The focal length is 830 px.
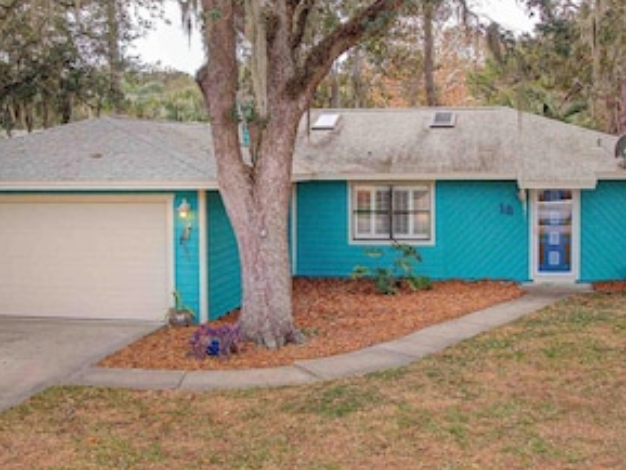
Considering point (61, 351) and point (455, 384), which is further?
point (61, 351)

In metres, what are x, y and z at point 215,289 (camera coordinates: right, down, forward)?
(-1.36, 0.75, 11.61)

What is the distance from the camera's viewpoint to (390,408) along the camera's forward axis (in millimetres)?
7431

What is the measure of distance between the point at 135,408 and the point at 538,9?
6416mm

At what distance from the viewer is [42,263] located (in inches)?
467

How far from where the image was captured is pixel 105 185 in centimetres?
1099

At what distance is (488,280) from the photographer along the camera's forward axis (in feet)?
47.8

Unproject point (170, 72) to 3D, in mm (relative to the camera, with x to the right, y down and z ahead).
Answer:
(-3730, -4244, 21359)

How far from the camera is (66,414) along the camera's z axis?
292 inches

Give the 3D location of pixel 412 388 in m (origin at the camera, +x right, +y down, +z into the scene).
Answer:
(0.95, 1.46, 8.03)

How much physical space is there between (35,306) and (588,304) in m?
8.09

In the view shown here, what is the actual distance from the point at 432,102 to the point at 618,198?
9.84 m

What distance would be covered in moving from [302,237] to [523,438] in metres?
8.92

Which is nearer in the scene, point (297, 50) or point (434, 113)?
point (297, 50)

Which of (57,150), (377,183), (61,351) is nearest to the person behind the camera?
(61,351)

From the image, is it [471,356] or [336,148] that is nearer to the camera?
[471,356]

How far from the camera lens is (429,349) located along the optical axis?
965 cm

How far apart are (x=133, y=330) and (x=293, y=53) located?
4.23 m

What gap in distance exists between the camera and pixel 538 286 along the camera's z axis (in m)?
14.1

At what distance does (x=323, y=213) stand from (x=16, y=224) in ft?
18.0

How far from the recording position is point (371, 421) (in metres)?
7.08

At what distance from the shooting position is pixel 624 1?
9.53 metres

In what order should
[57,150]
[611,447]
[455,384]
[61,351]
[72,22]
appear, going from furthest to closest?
[72,22] > [57,150] > [61,351] > [455,384] > [611,447]
